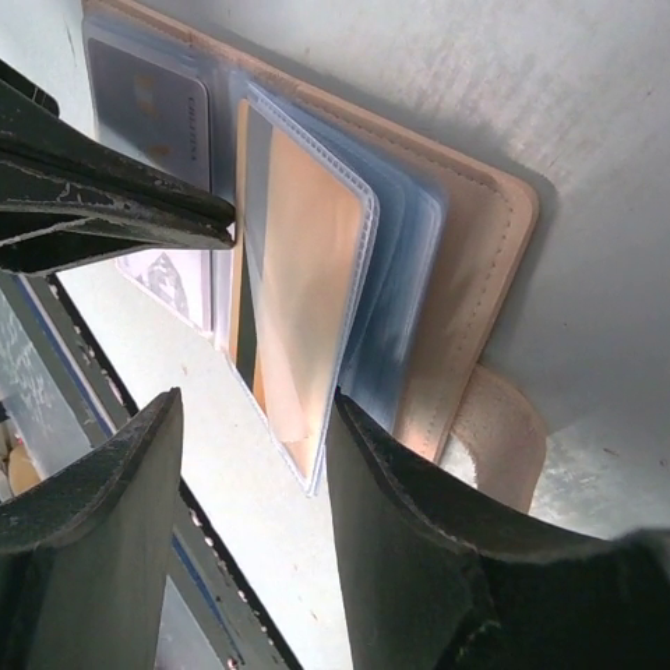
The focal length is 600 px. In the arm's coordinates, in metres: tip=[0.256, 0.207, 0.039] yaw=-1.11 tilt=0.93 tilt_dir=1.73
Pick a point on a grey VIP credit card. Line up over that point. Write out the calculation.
Grey VIP credit card: pixel (148, 98)
Going straight down, the gripper lands at: (284, 386)
Offset right in the image ≈ -0.077 m
Offset up in the image ≈ 0.052 m
Image right, in the arm's axes = (cos(yaw), sin(yaw)) = (cos(-1.11), sin(-1.11)) = (0.445, -0.896)
Image up, in the arm's axes = (-sin(yaw), cos(yaw)) = (0.896, 0.445)
Move = offset right × image right + offset up × image up = -0.077 × (0.445, -0.896) + 0.052 × (0.896, 0.445) = (0.012, 0.092) m
Goal = tip + move = (0.256, 0.207) + (0.012, 0.092) = (0.268, 0.299) m
Length of the move = √(0.012² + 0.092²) = 0.093 m
Lined up before moving (within 0.02 m)? 0.093 ≥ 0.02, so no
